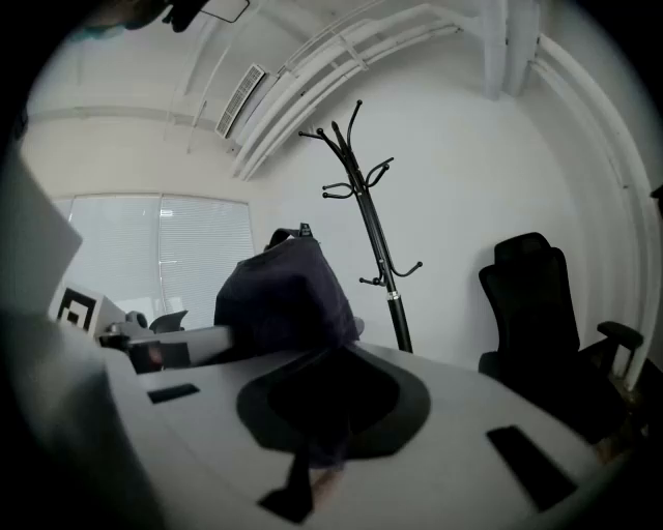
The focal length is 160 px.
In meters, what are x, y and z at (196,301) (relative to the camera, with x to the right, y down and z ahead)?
(-1.402, 0.390, 1.270)

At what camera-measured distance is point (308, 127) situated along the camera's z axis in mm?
1551

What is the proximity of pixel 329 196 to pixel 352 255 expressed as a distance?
2.749ft

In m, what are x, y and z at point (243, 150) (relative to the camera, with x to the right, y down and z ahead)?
(-1.041, -1.311, 1.433)

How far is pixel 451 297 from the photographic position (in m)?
0.874

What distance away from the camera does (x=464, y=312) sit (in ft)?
2.694

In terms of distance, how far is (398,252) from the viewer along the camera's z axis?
1.072 metres

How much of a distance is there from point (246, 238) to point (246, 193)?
67.3 cm

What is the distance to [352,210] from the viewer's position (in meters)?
1.285

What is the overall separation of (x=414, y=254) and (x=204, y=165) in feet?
8.588

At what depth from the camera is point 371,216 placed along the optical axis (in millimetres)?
507

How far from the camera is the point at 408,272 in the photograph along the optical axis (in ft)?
1.709

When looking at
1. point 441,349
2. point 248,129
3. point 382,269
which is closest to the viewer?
point 382,269

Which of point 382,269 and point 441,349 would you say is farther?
point 441,349

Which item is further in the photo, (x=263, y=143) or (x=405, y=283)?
(x=263, y=143)

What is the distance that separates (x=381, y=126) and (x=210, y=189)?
2008 millimetres

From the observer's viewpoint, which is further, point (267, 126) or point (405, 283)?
point (267, 126)

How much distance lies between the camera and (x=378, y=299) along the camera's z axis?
120.2 cm

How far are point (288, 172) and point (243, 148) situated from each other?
2.014ft

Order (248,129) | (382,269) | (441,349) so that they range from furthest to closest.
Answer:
1. (248,129)
2. (441,349)
3. (382,269)

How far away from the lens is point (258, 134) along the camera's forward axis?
129.7 centimetres

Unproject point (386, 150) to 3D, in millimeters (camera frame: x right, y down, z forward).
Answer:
(416, -888, 1037)

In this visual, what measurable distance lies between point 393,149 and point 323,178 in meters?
0.718
